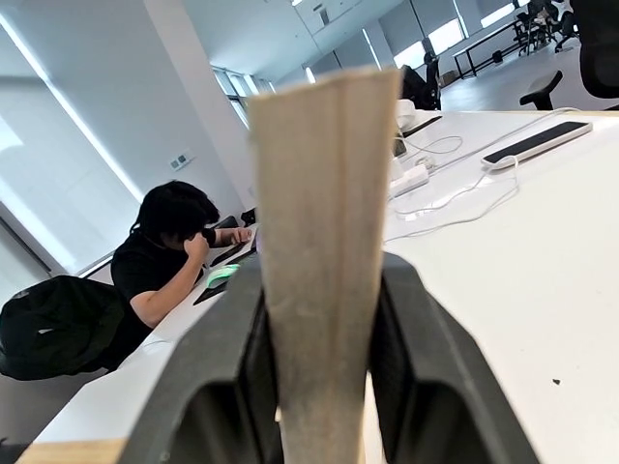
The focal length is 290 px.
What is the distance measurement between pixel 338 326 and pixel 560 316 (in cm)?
24.5

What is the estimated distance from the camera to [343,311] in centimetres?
6.4

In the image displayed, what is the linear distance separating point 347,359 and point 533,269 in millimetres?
286

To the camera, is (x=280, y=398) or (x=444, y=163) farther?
(x=444, y=163)

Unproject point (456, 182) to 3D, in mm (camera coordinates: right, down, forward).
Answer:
(257, -120, 533)

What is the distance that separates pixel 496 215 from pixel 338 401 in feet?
1.29

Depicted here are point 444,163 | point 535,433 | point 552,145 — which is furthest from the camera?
point 444,163

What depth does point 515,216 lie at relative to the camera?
1.171 ft

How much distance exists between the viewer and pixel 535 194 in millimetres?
373

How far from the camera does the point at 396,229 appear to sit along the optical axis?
19.76 inches

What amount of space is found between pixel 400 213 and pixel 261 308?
1.715ft

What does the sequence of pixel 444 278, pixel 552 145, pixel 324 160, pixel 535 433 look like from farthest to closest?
pixel 552 145
pixel 444 278
pixel 535 433
pixel 324 160

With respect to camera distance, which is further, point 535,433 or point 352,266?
point 535,433

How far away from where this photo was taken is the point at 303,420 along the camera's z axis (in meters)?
0.08

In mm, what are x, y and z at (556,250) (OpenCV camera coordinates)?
(230, 2, 279)

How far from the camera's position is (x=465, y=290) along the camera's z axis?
29.9 centimetres

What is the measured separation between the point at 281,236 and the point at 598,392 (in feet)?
0.74

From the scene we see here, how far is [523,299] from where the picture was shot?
254 mm

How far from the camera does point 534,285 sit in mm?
260

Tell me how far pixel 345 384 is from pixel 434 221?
0.43m

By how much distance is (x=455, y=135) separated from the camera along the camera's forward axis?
788 millimetres

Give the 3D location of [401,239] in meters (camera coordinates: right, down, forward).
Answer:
(0.139, -0.015, 0.464)

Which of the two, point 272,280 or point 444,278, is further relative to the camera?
point 444,278
